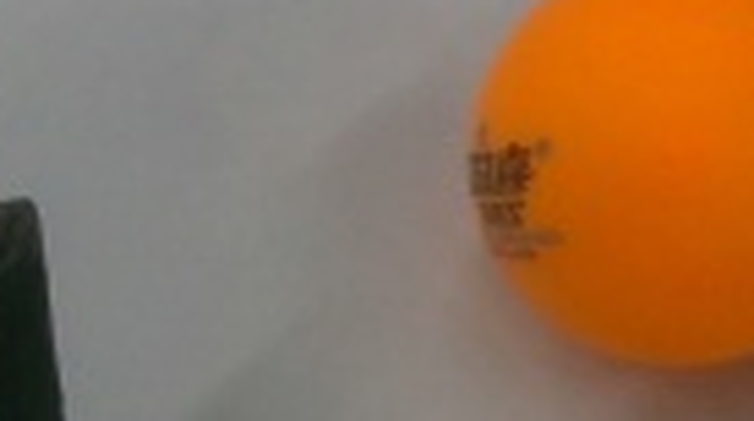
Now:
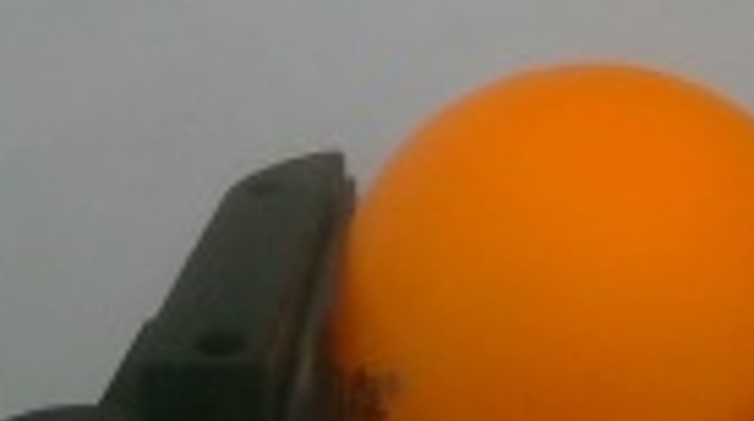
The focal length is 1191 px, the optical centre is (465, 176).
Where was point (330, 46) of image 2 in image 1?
out of view
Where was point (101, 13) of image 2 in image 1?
out of view
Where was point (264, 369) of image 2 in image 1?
on the gripper
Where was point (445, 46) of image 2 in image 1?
[171, 139]
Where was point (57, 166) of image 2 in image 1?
out of view
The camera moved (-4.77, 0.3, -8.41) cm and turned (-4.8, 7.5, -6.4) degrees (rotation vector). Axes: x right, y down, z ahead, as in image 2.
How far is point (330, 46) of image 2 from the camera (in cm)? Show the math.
Match in image 1: out of view, so can't triangulate
Depth by eye ~ 21.2 cm
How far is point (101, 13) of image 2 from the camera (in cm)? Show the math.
Match in image 1: out of view, so can't triangulate
Depth by eye ~ 20.4 cm
